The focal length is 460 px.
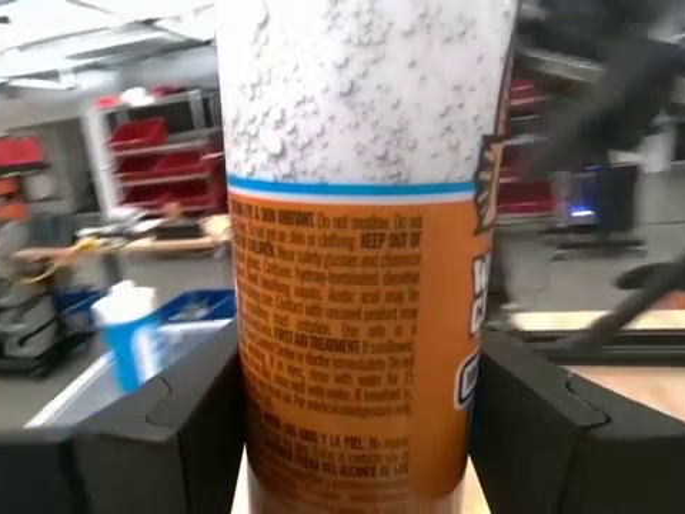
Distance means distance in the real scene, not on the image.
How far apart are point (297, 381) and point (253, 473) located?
2.8cm

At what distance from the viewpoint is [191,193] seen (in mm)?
4909

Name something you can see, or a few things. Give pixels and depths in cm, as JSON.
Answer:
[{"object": "orange sealant tube", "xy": [361, 257], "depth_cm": 6.3}]

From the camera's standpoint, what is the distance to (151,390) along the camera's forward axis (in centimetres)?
6.7

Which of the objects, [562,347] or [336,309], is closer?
[336,309]

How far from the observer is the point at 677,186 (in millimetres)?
3982

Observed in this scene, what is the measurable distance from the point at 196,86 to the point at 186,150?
2.233ft

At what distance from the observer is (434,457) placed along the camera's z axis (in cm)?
7.6

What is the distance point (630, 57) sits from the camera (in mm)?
219

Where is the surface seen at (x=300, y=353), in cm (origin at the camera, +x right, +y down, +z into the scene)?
(-0.6, 1.4, 6.9)

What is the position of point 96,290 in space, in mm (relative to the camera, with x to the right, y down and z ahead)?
(-1719, 234, 3094)

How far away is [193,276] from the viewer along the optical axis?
353.6cm

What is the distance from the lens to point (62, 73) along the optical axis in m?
4.514

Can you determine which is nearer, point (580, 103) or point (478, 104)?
point (478, 104)

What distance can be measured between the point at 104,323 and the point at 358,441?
38.9cm

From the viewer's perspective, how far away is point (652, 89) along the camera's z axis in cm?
21.8

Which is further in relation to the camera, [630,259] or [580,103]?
[630,259]

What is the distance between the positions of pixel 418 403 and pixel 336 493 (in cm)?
2.1
